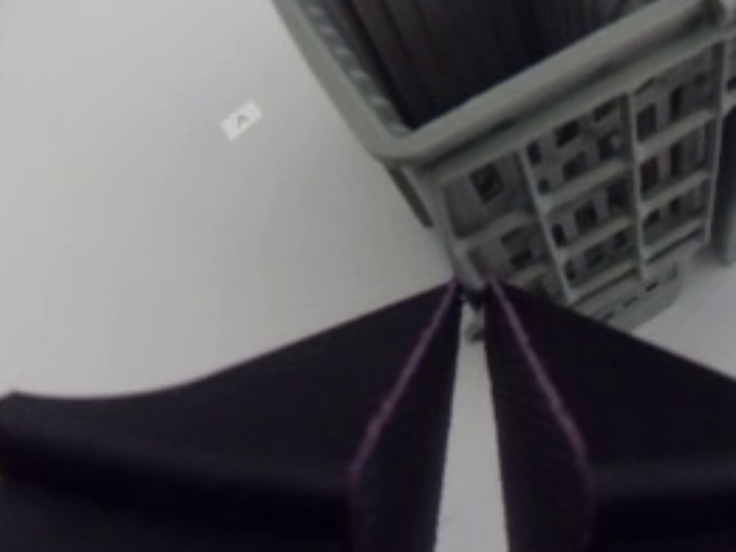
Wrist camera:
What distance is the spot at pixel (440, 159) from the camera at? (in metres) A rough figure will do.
0.08 m

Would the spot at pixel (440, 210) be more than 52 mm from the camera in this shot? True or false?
true

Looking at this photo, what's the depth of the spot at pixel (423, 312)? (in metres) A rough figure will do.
0.09 m

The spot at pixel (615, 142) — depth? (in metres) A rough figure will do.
0.09 m

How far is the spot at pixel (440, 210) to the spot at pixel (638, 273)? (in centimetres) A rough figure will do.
7 cm

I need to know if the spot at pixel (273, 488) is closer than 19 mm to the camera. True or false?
false

